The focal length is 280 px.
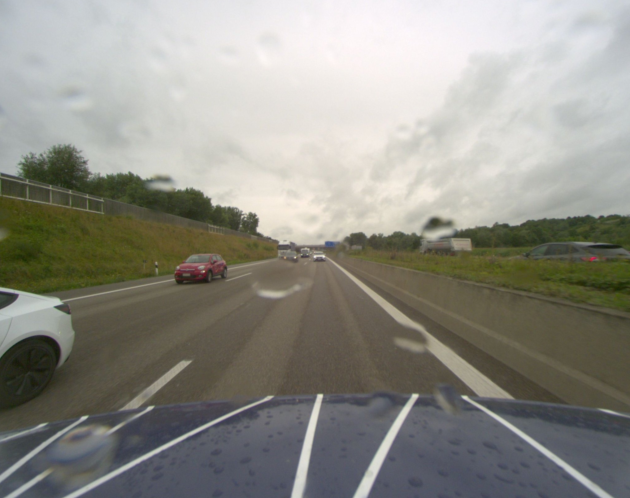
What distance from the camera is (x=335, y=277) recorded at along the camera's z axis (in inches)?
686

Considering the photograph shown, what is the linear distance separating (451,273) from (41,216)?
30.3 metres

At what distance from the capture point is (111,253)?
81.7 feet

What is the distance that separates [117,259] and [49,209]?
7279 mm

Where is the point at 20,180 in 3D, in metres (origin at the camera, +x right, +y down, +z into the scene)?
(-24.73, -5.77, 24.41)

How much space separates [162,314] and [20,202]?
23.8 meters

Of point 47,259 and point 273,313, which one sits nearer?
point 273,313

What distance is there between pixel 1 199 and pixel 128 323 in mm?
23937

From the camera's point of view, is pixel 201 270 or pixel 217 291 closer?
pixel 217 291

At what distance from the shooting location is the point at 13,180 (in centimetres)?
2347

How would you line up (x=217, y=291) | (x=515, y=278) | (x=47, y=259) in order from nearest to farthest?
(x=515, y=278), (x=217, y=291), (x=47, y=259)

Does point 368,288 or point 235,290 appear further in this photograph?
point 235,290

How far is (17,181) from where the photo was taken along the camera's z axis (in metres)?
23.8

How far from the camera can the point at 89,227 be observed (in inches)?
1060

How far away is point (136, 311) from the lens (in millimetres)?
8735

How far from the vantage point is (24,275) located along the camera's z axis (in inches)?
619

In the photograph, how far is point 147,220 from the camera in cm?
4151

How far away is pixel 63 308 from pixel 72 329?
447 mm

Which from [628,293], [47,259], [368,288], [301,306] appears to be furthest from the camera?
[47,259]

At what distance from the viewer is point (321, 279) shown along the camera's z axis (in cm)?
1618

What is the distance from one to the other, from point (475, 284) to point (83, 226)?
31.0 meters

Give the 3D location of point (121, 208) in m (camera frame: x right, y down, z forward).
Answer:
(-24.47, -5.06, 36.41)

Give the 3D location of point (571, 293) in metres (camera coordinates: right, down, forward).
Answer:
(4.18, 0.72, 4.48)
